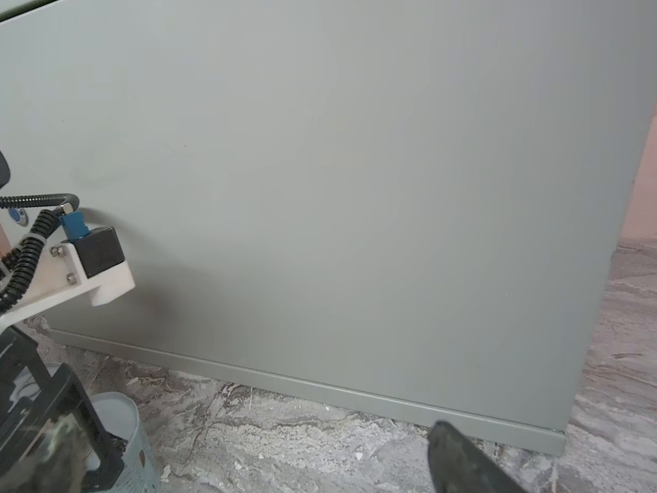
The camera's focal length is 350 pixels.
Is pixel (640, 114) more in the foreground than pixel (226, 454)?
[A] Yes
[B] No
[A]
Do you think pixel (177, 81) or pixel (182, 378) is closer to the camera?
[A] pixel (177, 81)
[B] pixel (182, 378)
[A]
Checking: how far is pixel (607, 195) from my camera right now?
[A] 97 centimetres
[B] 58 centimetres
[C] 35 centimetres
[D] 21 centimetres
[D]
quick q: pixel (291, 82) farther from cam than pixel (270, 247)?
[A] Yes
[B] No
[B]
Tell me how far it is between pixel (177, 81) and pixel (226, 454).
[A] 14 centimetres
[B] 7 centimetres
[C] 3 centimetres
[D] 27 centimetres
[D]
